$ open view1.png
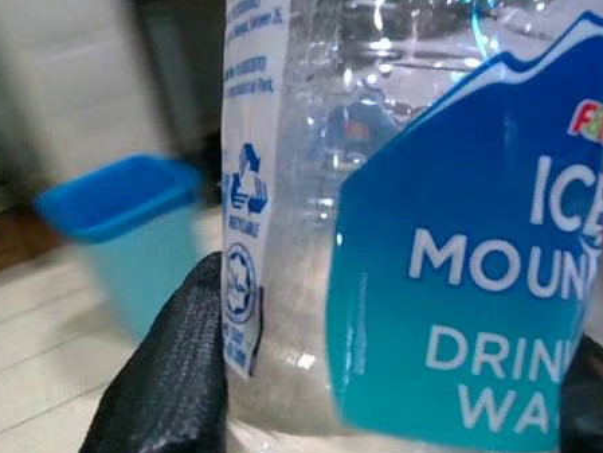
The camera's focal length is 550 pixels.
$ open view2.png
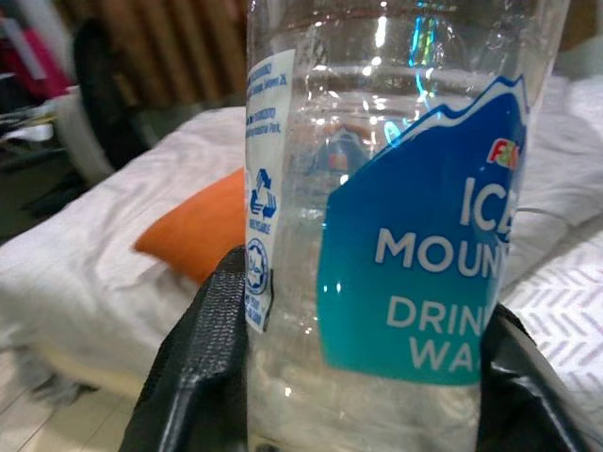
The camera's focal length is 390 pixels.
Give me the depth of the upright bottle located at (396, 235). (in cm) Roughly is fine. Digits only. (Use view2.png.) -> 6
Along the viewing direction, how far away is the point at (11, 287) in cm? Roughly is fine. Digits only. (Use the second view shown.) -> 84
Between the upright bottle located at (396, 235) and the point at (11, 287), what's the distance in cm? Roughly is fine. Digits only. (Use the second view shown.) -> 103
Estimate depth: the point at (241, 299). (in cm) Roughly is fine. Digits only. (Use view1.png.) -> 6
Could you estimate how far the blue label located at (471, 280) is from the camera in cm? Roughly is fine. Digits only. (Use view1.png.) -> 6
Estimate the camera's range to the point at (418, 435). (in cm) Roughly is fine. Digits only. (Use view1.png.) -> 6
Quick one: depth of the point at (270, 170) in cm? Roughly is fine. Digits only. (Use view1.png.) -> 6
